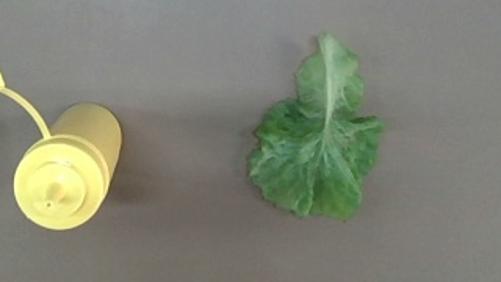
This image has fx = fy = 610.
Q1. Pushing the yellow squeeze bottle located at (x=63, y=176) leftward: does that bring it nearer the image centre?
A1. no

Q2. In a left-right flipped copy of this picture, which side would the green lettuce leaf be on relative to the yellow squeeze bottle located at (x=63, y=176), right or left?
A2. left

